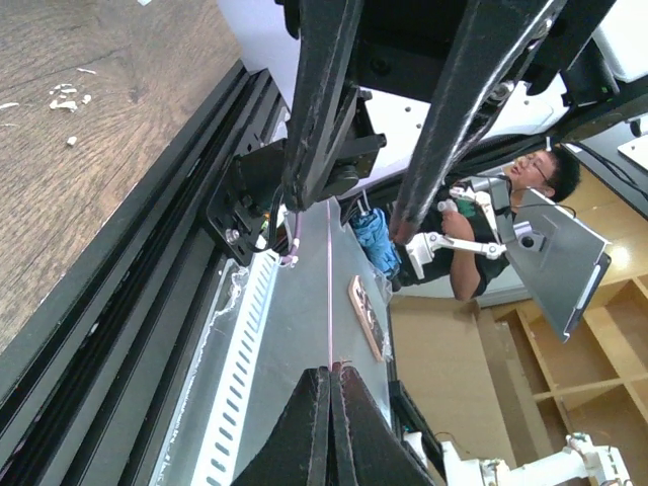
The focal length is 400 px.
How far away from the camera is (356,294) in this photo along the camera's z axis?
2.239 feet

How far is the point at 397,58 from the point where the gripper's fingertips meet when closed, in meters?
0.105

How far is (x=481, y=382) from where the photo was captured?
2.918m

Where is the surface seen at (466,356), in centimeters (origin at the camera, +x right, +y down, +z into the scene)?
(106.7, 85.3, 305.2)

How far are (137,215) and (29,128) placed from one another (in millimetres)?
81

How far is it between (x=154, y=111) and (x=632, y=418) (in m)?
3.476

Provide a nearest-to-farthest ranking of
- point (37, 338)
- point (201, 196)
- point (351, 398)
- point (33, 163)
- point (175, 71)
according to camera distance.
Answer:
1. point (351, 398)
2. point (37, 338)
3. point (33, 163)
4. point (201, 196)
5. point (175, 71)

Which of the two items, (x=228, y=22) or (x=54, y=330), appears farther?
(x=228, y=22)

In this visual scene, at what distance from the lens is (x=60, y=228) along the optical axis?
0.219 meters

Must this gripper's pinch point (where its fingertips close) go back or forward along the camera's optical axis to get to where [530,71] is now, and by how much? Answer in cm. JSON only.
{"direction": "forward", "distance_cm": 3.8}

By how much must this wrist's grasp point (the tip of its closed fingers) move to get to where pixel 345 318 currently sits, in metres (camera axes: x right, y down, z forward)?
(0.026, 0.076, 0.517)

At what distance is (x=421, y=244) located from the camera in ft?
4.616

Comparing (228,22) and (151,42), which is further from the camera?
(228,22)

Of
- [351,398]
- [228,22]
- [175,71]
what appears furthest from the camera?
[228,22]

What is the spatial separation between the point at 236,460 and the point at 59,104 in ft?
0.876

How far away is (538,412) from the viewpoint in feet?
9.686

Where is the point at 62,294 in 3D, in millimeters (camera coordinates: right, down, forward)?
(-143, 26, 211)

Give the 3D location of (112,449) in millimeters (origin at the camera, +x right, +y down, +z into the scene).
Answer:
(-112, 105, 204)

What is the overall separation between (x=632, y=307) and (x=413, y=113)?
3551 mm

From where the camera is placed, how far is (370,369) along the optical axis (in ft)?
2.129

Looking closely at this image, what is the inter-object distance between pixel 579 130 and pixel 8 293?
1.518ft

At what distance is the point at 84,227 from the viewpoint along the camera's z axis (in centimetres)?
23.5

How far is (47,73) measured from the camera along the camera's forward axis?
0.243m

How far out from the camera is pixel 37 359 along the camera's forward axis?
190 millimetres

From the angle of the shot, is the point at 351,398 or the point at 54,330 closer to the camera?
the point at 351,398

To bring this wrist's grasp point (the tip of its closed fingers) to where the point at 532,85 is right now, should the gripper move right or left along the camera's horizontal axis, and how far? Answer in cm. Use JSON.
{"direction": "right", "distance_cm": 7.2}

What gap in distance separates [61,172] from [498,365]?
346.7cm
